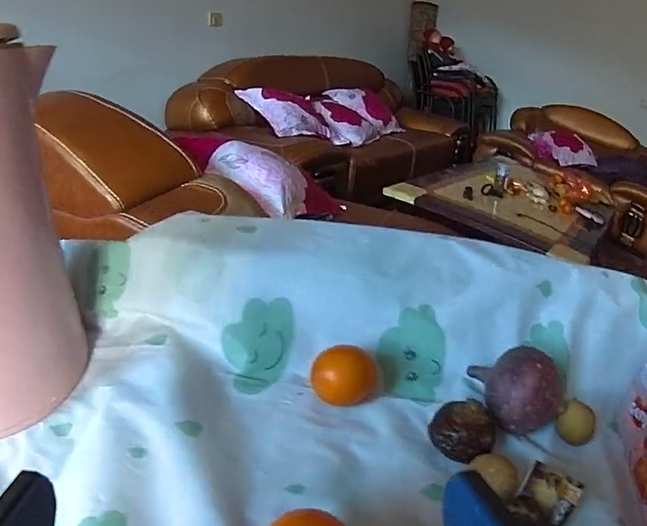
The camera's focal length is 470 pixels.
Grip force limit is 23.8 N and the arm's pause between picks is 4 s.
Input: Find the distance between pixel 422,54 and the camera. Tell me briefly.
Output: About 3.94 m.
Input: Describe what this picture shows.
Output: A living room with brown leather sofas and a low table is seen beyond a pale cloth with green smiling shapes, on which fruit and a pink container rest.
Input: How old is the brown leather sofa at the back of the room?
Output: Can't tell from the photo.
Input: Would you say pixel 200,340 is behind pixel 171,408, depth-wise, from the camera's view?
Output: Yes
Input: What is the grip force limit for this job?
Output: The grip force limit is 23.8 N.
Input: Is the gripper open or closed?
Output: The gripper looks open, with its two tips far apart at the bottom of the view.
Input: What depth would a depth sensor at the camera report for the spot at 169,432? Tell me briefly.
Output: I'd estimate 0.21 m.
